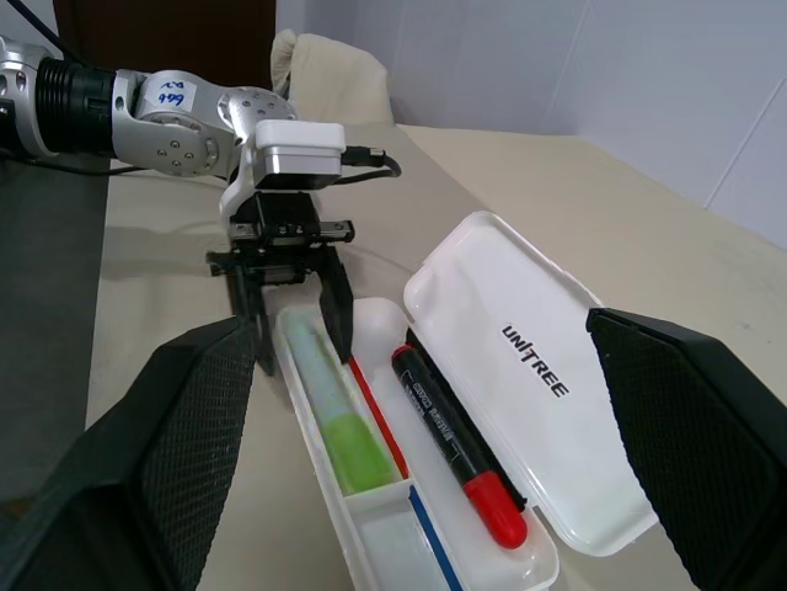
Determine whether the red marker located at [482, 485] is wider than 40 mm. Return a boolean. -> false
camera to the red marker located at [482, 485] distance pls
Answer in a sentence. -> The camera sees the red marker located at [482, 485] at a depth of 246 mm.
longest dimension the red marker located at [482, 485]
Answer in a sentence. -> Taking its longest dimension, the red marker located at [482, 485] measures about 129 mm.
